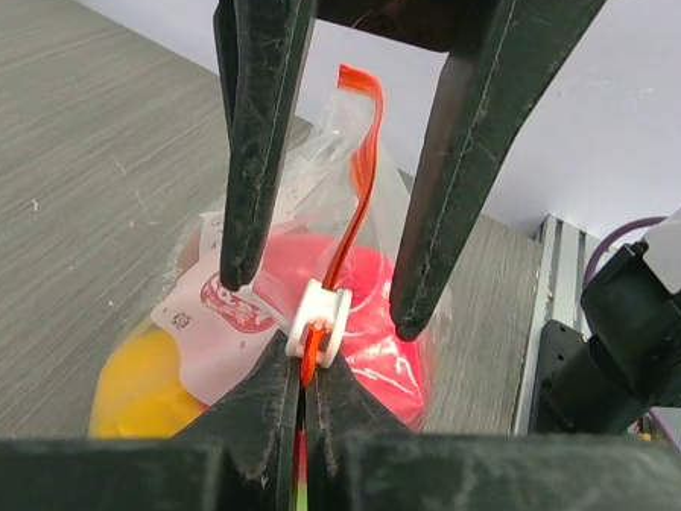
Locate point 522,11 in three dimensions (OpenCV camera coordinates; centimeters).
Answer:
(2.8, -3.8, 9.5)

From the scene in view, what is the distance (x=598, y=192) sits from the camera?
2.309ft

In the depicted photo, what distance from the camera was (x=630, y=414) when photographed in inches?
16.79

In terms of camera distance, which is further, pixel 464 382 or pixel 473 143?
pixel 464 382

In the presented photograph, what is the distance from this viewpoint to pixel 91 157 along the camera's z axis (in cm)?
51.0

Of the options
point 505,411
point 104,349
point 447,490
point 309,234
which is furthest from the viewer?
point 505,411

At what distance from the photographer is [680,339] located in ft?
1.220

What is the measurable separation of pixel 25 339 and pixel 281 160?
31.9cm

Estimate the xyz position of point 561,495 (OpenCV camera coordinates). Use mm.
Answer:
(12, 13, 33)

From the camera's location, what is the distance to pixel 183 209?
502 mm

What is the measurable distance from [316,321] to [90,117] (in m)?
0.520

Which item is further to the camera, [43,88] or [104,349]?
[43,88]

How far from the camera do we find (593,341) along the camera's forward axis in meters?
0.438

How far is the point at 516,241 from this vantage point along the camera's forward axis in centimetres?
66.0

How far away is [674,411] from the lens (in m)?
0.527

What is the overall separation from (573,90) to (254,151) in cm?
63.5

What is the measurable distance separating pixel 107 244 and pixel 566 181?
51.9 cm

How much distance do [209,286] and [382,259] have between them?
0.056 metres

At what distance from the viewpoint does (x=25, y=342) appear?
354mm

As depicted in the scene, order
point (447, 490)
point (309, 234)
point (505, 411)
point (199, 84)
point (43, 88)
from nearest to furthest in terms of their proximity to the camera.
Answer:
1. point (447, 490)
2. point (309, 234)
3. point (505, 411)
4. point (43, 88)
5. point (199, 84)

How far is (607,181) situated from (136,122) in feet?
1.701

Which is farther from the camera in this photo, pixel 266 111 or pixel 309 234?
pixel 309 234

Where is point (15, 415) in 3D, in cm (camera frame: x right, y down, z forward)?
(-18.0, 8.9, 31.8)
